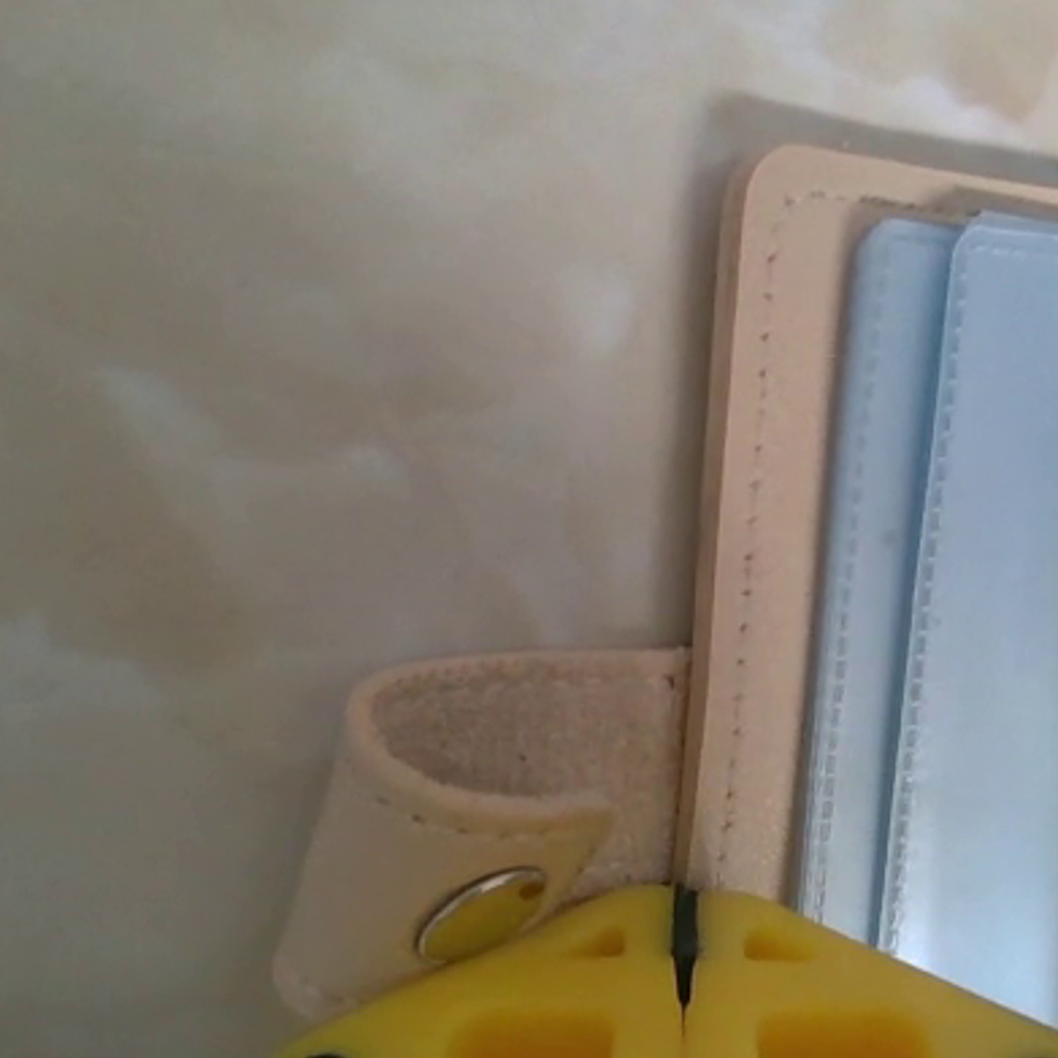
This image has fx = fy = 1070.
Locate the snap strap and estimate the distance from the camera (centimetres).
[469, 821], 7.6 centimetres
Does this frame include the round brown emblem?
Nope.
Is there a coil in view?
Nope.
